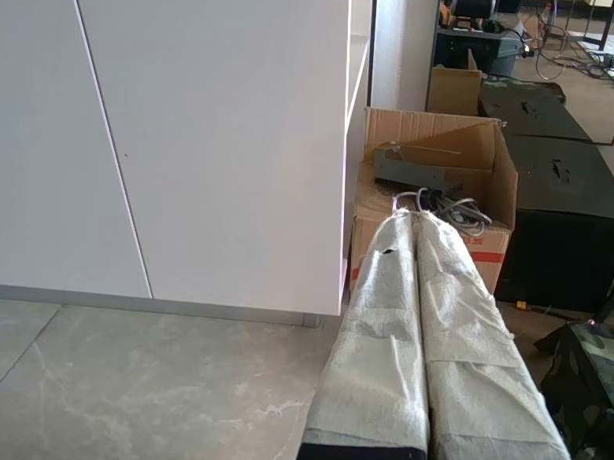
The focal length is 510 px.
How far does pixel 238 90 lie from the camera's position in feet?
2.348

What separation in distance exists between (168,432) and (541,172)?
3.016ft

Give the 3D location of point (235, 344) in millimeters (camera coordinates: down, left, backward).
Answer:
(232, 138, -1026)

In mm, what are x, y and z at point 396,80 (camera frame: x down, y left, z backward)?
(-373, -228, -1260)

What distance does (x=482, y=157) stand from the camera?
3.638ft

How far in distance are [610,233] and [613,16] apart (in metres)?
0.517

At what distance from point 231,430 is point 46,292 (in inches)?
21.57

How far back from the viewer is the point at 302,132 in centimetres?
73.2

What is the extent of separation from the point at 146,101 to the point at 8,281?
1.734 ft

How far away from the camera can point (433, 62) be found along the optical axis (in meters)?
1.216

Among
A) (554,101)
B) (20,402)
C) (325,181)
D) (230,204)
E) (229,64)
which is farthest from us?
(554,101)

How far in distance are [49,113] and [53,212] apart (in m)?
0.187

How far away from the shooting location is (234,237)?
0.865 metres

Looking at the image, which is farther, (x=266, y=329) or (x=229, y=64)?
(x=266, y=329)

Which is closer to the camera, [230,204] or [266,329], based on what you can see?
[230,204]

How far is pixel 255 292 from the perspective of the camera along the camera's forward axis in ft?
3.063

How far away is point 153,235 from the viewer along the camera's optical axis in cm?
89.5

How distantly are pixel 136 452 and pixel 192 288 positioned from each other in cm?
28.9

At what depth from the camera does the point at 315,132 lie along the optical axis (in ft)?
2.387

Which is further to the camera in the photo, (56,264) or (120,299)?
(120,299)

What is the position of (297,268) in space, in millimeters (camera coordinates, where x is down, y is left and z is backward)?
(68, 11, -879)

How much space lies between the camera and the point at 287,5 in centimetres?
64.0

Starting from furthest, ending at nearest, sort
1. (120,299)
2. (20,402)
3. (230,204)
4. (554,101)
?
(554,101)
(120,299)
(20,402)
(230,204)
